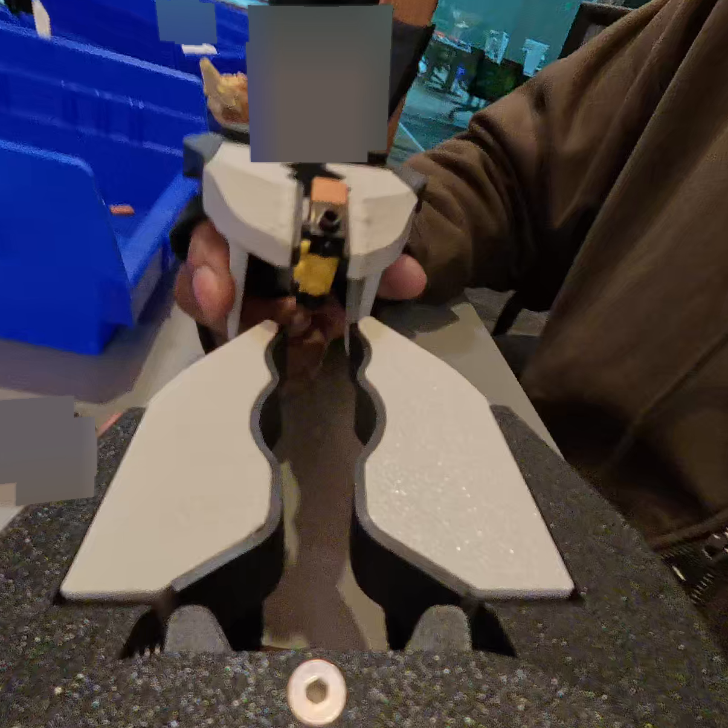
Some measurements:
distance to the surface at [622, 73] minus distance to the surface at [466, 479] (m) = 0.28
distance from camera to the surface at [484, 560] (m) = 0.07
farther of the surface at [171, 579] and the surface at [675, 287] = surface at [675, 287]
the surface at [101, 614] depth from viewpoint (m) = 0.06
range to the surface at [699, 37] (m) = 0.28
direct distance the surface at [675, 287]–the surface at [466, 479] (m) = 0.26
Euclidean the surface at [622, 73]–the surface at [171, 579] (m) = 0.43
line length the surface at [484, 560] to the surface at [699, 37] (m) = 0.34
